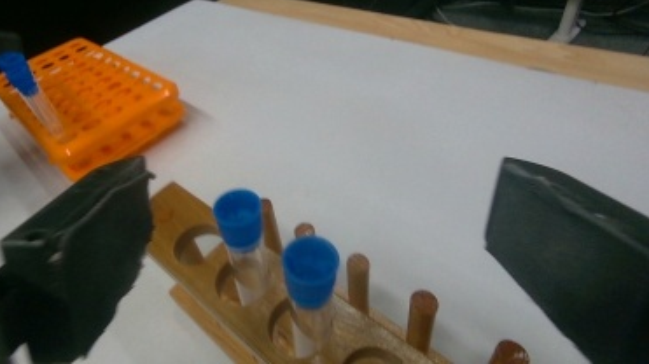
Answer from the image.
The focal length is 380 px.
Tell me how wide the blue-capped test tube near [237, 209] is. Measure in meters. 0.013 m
Which is the more faraway one, the blue cap near [308, 254] or the orange rack near [116, 104]? the orange rack
In the actual world, the blue-capped test tube near [237, 209] is how far from the blue cap near [308, 254]? Measure in meters. 0.032 m
